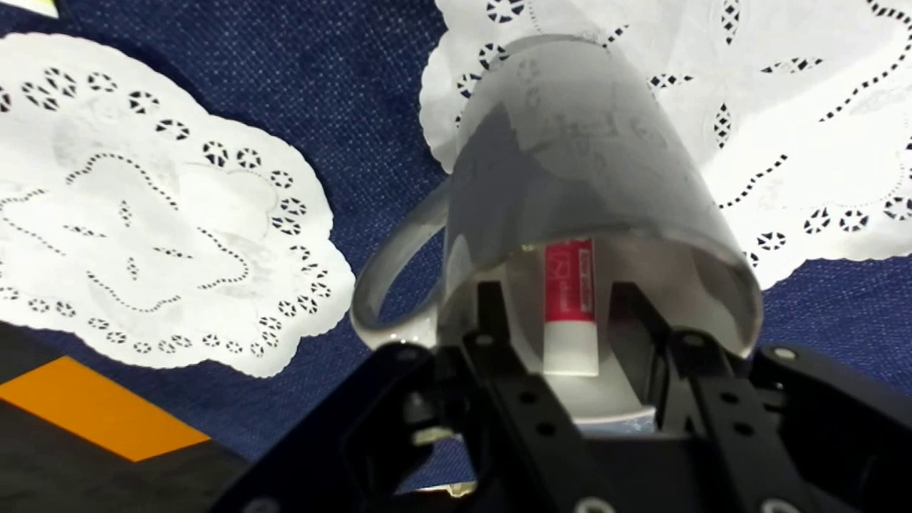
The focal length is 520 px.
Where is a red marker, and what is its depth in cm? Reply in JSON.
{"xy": [571, 332], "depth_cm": 16.1}
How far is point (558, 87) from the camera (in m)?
0.162
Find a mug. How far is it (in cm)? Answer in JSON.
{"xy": [574, 169], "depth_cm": 12.8}
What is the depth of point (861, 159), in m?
0.225
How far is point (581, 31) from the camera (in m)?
0.196
